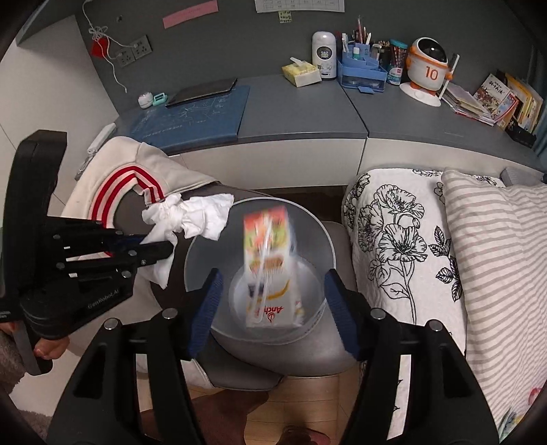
[INFO] which nearer the bed at x=393, y=240 or the spot at x=234, y=116: bed at x=393, y=240
[INFO] the spot at x=386, y=281 range from camera (m): 0.361
[INFO] nearer the camera, the worktop at x=301, y=113 or the spot at x=424, y=213: spot at x=424, y=213
[INFO] depth reading for the spot at x=350, y=177 (m): 0.559
